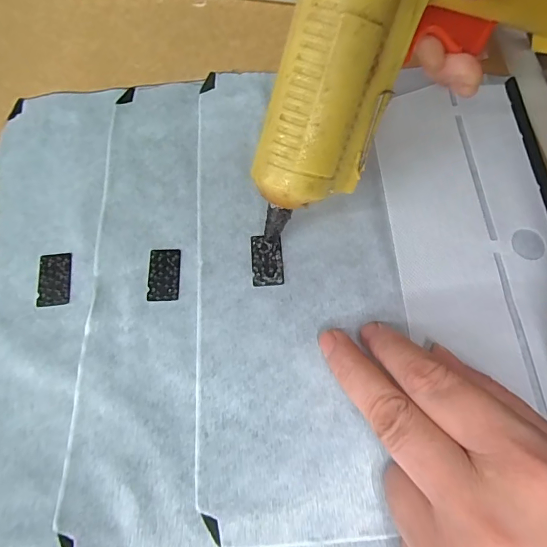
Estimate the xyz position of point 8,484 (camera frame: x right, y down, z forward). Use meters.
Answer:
(-0.113, 0.090, 0.172)

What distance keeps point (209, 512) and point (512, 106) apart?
0.920ft

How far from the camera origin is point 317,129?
0.168m

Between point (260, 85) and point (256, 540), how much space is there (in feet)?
0.794

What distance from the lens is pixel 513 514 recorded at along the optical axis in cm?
12.2

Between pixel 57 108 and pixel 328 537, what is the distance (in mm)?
276

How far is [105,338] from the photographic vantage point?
0.650 feet

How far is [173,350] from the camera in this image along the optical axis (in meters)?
0.197

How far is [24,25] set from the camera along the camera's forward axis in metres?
0.278

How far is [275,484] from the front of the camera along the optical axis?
0.571ft

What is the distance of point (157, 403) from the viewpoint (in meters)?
0.187

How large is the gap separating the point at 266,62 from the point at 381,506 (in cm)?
26.3

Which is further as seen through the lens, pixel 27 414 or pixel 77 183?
pixel 77 183

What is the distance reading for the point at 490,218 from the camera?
22.0cm

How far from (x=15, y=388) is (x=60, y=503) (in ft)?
0.185

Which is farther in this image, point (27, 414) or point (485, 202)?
point (485, 202)

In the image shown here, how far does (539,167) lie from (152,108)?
23.4cm

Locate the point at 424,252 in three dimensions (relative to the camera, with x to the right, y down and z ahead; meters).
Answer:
(0.080, -0.011, 0.213)

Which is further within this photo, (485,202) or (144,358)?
(485,202)

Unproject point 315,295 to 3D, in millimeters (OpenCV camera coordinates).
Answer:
(22, 11, 205)

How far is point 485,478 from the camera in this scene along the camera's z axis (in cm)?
13.0

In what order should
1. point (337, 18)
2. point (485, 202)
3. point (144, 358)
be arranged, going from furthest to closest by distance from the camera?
point (485, 202), point (144, 358), point (337, 18)

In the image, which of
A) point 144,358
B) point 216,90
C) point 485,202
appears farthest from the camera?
point 216,90
